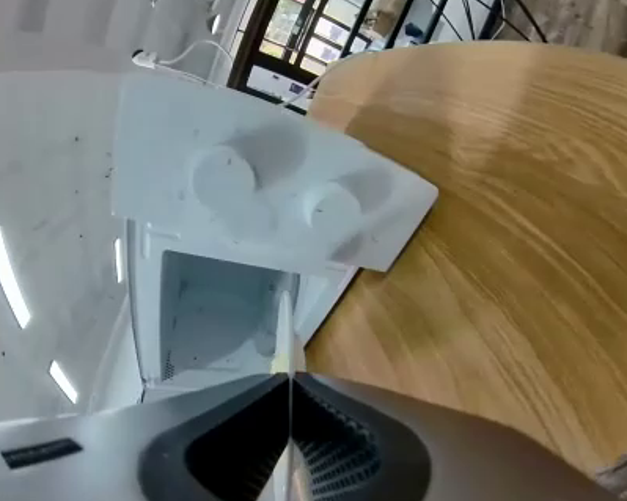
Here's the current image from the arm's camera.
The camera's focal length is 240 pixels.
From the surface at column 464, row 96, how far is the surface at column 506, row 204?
127 mm

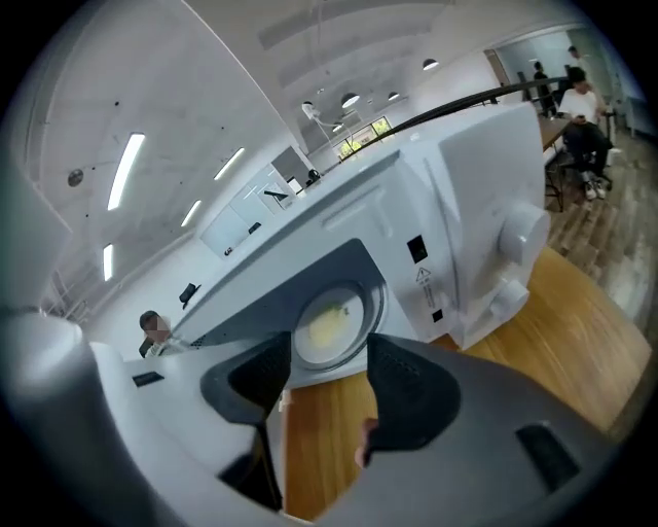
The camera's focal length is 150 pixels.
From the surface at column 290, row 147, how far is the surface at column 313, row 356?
5648 mm

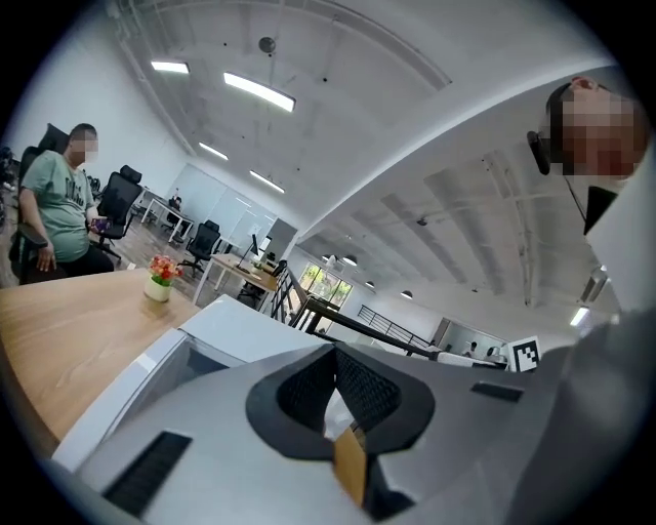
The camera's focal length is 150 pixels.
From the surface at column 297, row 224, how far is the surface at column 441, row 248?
4605 mm

